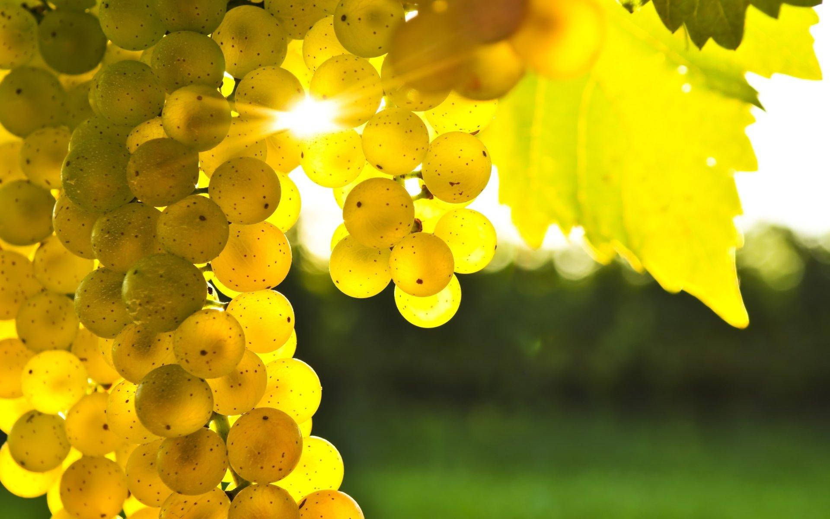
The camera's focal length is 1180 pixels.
<question>How wide must the gripper open to fit around the grape at (163,291)?</question>
<answer>1.4 centimeters.</answer>
<question>To pick up the yellow grape at (253,257), how wide is it across?</question>
<answer>1.4 centimeters.</answer>
<question>How far apart, point to point, are the yellow grape at (253,257) and the grape at (163,291)?</question>
<answer>2.1 centimeters.</answer>
